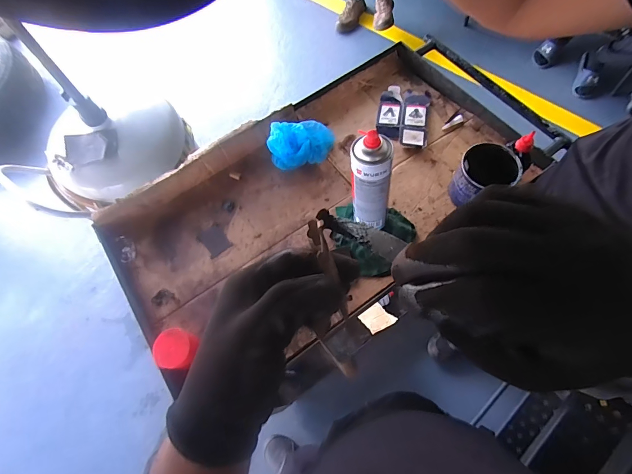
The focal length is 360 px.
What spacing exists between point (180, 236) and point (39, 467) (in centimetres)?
134.6

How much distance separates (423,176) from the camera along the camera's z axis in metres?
0.74

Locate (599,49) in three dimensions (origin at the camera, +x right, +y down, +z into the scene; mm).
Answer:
(1402, -928, 1757)

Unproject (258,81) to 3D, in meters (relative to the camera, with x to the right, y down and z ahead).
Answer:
(-0.339, -0.919, 2.111)

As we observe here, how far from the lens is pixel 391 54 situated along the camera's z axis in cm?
87.6

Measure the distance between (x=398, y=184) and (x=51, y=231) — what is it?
5.899ft

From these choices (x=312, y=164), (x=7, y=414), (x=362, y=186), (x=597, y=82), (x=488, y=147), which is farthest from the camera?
(x=597, y=82)

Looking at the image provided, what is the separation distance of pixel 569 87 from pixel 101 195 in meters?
2.19

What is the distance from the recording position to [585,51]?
1794mm

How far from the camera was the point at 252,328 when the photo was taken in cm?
19.2

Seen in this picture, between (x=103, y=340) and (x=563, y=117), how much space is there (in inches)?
93.49

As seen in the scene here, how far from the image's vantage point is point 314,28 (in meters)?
2.18

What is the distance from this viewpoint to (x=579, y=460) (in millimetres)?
606

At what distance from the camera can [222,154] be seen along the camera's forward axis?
77.6 cm

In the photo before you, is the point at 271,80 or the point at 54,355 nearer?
the point at 54,355

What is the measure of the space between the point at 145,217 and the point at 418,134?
0.61 m

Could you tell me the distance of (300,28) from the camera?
2.20 metres

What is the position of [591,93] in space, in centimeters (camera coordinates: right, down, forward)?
(136.0, -71.2, 175.4)

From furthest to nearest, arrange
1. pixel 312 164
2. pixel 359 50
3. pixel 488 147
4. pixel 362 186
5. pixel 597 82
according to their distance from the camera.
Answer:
pixel 359 50, pixel 597 82, pixel 312 164, pixel 488 147, pixel 362 186

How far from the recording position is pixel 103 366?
1.56 metres

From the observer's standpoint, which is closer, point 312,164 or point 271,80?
point 312,164

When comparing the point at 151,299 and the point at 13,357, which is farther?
the point at 13,357

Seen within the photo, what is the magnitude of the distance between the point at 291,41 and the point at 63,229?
164.8cm
